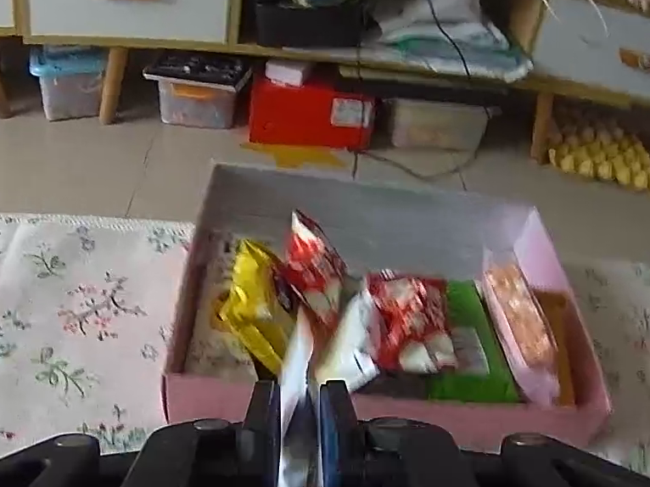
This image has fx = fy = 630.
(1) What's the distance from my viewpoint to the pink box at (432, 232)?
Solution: 482mm
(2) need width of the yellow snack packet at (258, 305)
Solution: 41mm
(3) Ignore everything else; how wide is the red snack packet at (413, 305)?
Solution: 38mm
